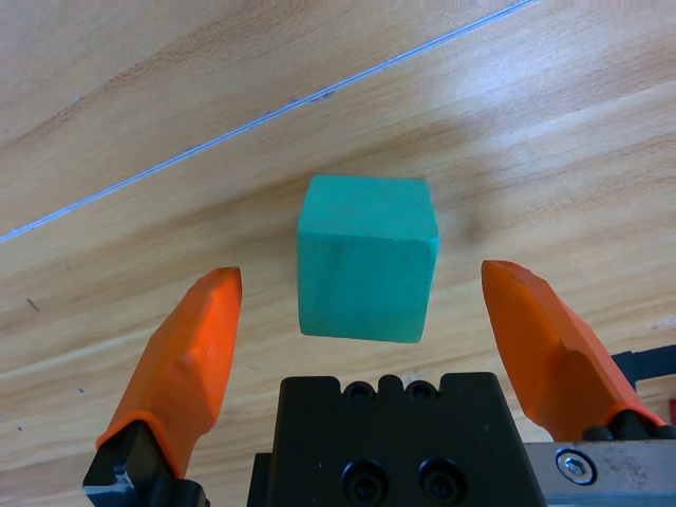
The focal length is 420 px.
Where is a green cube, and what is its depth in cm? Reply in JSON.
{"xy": [368, 257], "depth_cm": 11.7}
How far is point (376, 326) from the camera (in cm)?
13.1
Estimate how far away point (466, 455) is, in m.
0.064
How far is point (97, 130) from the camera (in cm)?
14.6
